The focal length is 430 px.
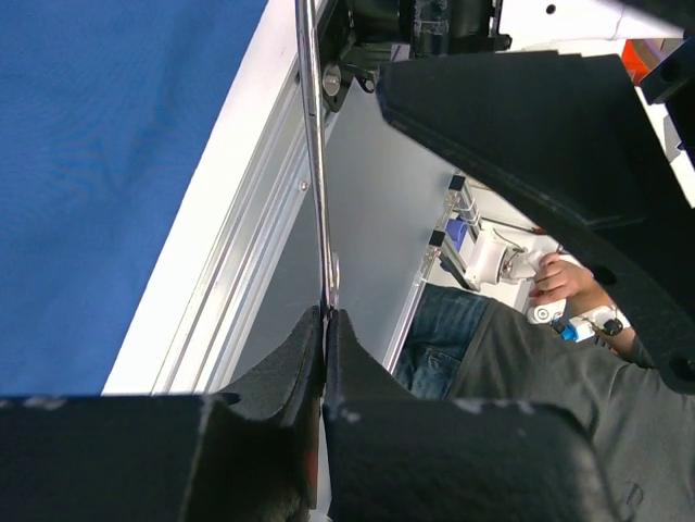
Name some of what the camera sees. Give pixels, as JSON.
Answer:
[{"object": "forceps", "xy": [315, 163]}]

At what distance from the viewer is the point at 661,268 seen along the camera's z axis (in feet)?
0.338

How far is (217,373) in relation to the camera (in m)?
0.397

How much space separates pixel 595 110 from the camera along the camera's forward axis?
111 mm

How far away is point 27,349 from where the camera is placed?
0.240 metres

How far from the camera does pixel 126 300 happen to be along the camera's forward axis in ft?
0.943

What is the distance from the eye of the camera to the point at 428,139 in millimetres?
106

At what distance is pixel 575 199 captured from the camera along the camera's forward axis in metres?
0.104

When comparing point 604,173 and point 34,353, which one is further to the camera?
point 34,353

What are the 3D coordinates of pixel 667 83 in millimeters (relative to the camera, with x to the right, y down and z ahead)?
(93, -53, 122)

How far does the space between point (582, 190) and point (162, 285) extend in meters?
0.286

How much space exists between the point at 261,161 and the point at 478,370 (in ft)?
2.503

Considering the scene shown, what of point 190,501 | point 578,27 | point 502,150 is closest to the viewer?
point 190,501

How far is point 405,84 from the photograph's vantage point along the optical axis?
0.351 feet

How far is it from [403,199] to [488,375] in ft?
1.656

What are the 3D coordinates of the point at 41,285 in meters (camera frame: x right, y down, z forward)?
(-0.170, 0.011, 0.237)

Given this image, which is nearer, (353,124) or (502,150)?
(502,150)
